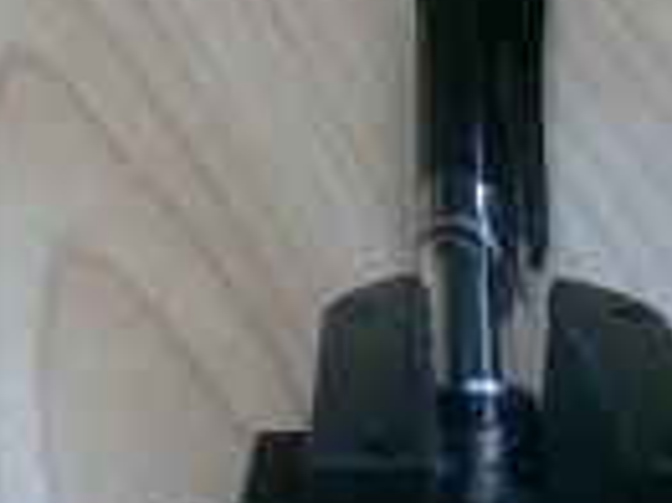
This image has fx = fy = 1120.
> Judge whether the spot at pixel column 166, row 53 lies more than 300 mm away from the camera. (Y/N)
N
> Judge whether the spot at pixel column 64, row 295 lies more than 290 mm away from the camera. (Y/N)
N
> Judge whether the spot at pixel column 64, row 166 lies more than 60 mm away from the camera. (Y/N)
Y
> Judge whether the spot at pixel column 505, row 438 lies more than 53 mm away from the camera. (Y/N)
Y
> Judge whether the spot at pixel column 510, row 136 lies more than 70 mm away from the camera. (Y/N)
Y
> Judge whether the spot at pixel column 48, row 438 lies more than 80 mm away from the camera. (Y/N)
Y
